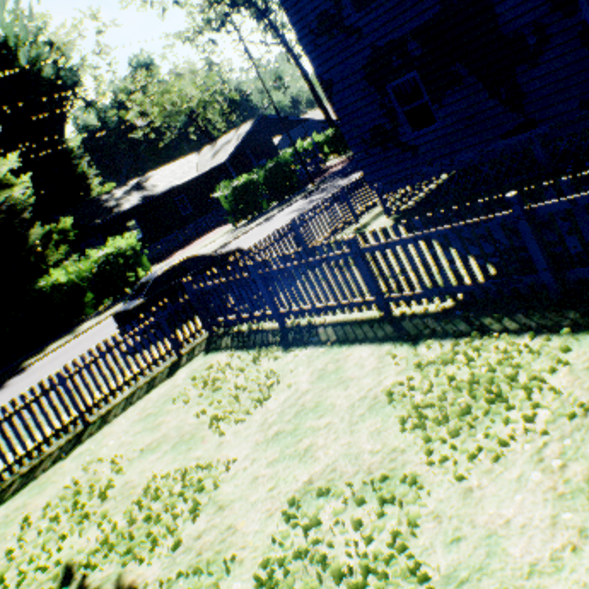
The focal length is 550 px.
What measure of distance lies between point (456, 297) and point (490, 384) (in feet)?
7.83

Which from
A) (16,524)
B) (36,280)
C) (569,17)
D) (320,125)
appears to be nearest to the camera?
(16,524)

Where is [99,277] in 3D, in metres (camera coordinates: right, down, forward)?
(-10.23, -1.07, 28.69)

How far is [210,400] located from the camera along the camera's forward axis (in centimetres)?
982

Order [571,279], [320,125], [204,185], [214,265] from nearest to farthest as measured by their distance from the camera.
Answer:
[571,279] → [214,265] → [204,185] → [320,125]

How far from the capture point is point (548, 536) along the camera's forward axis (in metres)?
4.29

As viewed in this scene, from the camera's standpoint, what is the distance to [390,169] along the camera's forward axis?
1545 centimetres

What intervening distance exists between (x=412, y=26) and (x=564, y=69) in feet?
12.2

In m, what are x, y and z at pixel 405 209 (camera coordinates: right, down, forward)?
(3.25, -2.60, 15.94)

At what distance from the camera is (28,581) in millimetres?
7292

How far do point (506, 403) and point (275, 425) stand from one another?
3.23 meters

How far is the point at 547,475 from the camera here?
15.7 ft

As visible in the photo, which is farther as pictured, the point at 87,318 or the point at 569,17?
the point at 87,318

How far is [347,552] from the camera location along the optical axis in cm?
505

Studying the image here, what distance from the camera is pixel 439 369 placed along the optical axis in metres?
7.04

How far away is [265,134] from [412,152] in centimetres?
3295

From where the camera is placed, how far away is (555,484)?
4.67 meters

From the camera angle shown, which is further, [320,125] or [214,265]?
[320,125]

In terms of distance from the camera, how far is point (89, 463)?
9.80 meters

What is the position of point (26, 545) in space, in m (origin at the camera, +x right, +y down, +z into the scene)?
(-3.72, 3.37, 8.20)

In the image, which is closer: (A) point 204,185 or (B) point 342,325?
(B) point 342,325

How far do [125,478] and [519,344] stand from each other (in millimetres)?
5887

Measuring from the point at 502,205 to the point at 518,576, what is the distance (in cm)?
441
